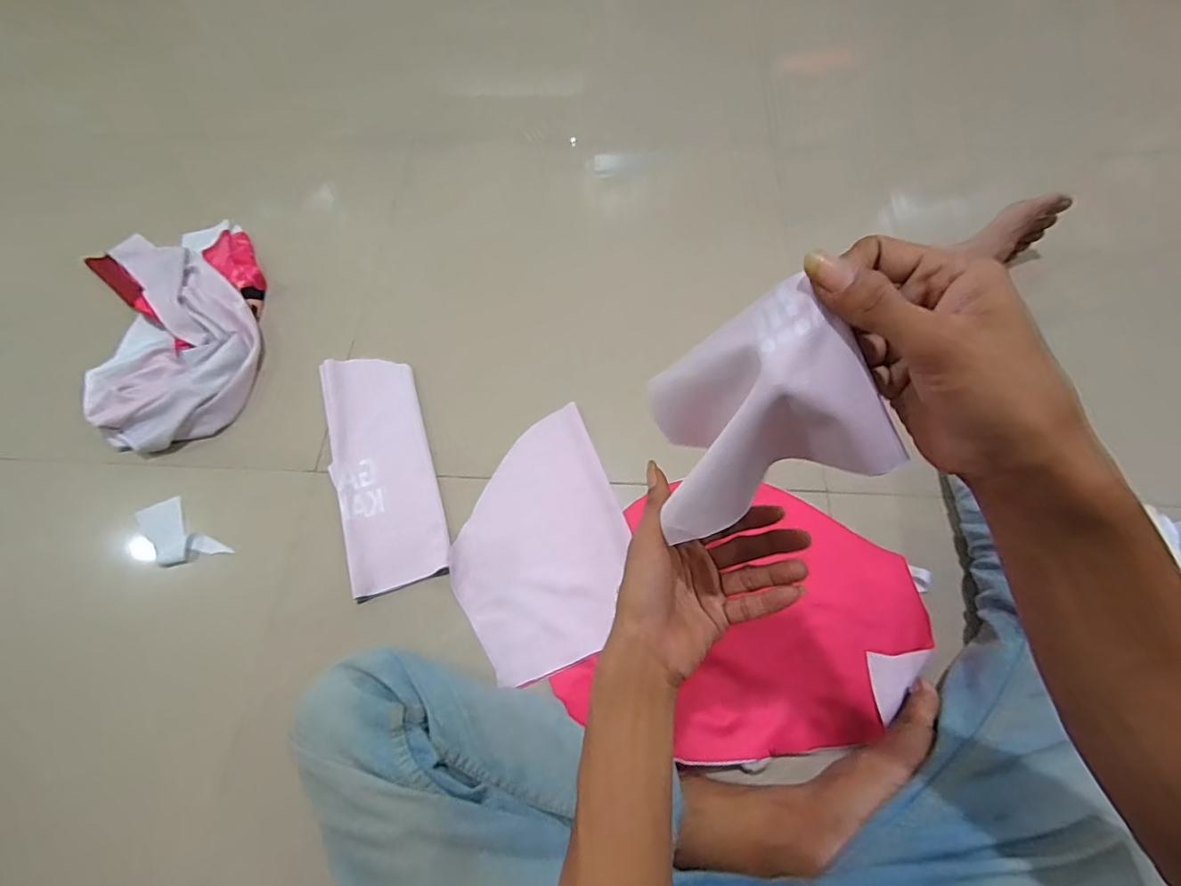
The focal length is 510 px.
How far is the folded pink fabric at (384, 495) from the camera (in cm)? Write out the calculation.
Edges: (360, 358), (403, 587)
Actual size ≈ 27.2 cm
Apparent size = √((403 − 360)² + (587 − 358)²) = 233 px
Distance from the camera = focal length × actual size ÷ apparent size = 510 × 27.2 ÷ 233 = 59.5 cm
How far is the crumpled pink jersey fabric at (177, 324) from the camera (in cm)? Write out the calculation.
Edges: (140, 235), (140, 453)
Actual size ≈ 29.1 cm
Apparent size = 453 − 235 = 218 px
Distance from the camera = focal length × actual size ÷ apparent size = 510 × 29.1 ÷ 218 = 68.1 cm
